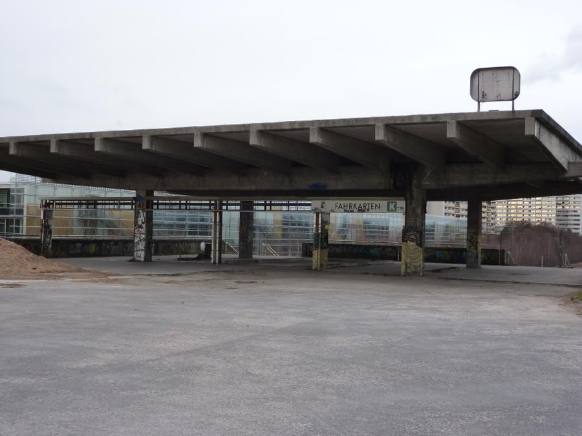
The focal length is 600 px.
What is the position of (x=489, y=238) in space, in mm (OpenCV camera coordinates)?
(15705, 1588, 47500)

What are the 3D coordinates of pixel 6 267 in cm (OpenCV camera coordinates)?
(-975, 168, 2052)

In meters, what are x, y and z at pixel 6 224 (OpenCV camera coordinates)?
(-19.97, 0.45, 42.12)

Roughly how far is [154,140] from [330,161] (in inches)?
305

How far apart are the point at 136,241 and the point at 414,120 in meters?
19.3

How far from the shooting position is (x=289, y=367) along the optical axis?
694 centimetres

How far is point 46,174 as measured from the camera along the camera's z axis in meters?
36.0

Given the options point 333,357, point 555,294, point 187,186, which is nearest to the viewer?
point 333,357

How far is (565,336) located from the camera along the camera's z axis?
31.5ft

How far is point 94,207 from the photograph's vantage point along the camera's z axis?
38688 mm

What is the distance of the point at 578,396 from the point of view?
584 centimetres

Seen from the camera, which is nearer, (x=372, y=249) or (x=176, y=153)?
(x=176, y=153)

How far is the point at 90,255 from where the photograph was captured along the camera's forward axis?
3791cm

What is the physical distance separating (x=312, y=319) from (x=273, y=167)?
17242 mm

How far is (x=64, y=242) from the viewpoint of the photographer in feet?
117

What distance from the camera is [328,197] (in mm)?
28422

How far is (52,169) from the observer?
34.2m

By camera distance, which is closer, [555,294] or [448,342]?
[448,342]

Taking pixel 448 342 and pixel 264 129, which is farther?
pixel 264 129

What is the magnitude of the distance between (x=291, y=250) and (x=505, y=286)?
28842mm

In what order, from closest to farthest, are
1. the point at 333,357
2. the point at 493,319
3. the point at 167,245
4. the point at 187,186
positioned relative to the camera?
1. the point at 333,357
2. the point at 493,319
3. the point at 187,186
4. the point at 167,245

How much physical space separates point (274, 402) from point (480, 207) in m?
35.3

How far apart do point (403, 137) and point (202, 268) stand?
12.0 meters
